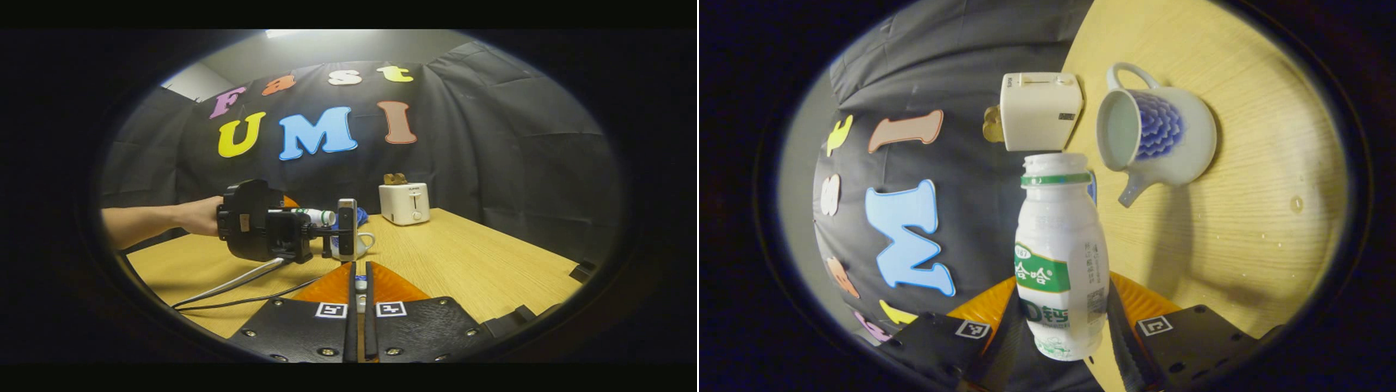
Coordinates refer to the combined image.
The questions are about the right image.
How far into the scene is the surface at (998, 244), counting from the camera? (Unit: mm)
494
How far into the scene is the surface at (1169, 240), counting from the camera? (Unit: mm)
188
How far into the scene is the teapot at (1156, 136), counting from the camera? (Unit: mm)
107
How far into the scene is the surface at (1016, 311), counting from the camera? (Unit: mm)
90
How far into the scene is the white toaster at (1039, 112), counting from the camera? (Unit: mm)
358
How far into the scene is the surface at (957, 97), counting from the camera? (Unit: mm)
560
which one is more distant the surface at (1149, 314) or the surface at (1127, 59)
surface at (1127, 59)
